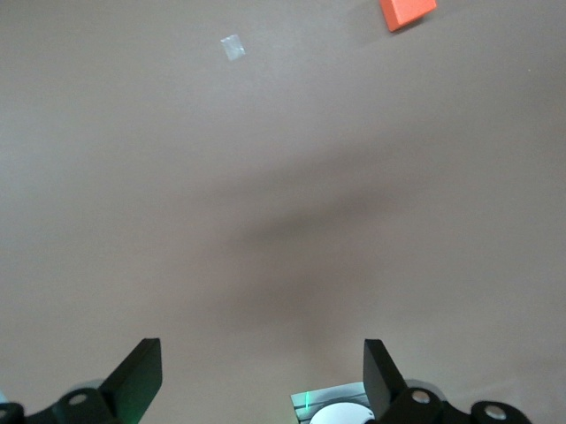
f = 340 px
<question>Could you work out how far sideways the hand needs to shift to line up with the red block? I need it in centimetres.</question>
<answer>right by 16.5</answer>
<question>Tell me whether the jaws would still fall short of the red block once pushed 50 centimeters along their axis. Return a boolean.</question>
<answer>False</answer>
